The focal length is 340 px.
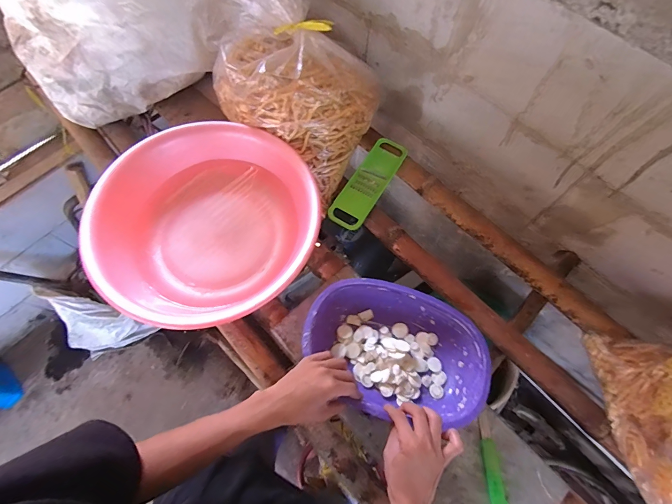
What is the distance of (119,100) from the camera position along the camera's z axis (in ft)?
2.561

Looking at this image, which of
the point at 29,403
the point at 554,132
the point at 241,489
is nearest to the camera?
the point at 241,489

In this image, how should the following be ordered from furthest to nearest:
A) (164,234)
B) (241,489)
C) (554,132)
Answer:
1. (164,234)
2. (554,132)
3. (241,489)

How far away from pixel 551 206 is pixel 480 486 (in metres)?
0.561

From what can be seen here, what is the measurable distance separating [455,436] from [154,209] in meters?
0.672

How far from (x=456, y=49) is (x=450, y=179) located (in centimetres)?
32.9

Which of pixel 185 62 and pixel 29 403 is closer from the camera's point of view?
pixel 185 62

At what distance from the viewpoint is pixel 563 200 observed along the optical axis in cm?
70.6

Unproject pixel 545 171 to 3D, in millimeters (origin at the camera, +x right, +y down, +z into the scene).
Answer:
(423, -163, 695)

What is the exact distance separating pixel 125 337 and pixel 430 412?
1.395 m

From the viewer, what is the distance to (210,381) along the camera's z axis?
145.1 centimetres

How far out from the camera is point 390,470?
0.471 meters

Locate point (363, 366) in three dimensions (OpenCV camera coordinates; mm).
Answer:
(48, 199, 598)

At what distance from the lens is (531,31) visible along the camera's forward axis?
546 mm

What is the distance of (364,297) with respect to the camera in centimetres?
63.1

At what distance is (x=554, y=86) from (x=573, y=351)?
0.840m

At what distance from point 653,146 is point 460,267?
2.268 ft

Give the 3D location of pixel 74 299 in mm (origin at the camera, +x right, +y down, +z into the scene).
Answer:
(-983, 180, 1297)

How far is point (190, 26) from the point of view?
2.434 ft

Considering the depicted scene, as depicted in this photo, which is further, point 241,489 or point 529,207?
point 529,207

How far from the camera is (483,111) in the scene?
71.6 centimetres

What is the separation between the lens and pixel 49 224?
4.072 feet

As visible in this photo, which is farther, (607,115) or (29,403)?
(29,403)
